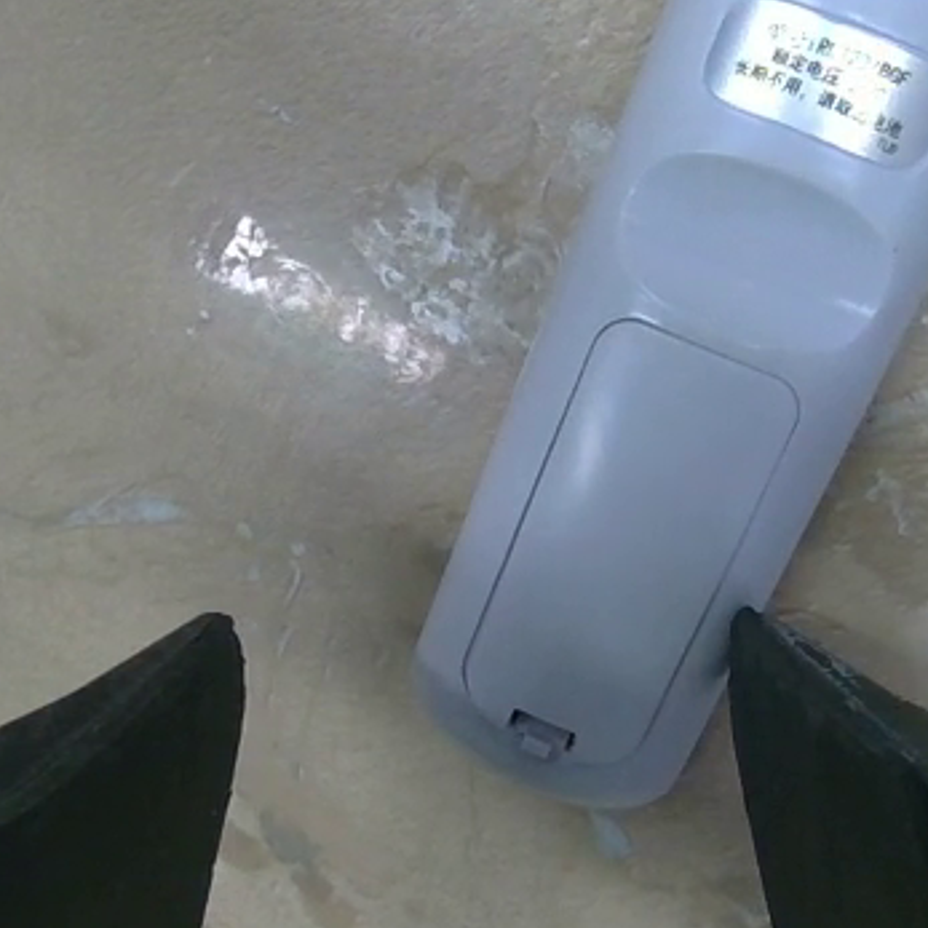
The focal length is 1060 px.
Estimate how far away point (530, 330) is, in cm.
15.8
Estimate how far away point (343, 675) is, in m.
0.18
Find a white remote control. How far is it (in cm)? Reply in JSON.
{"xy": [865, 6], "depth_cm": 11.8}
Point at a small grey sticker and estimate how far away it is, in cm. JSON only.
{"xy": [835, 81], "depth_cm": 12.0}
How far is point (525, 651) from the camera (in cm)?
14.8
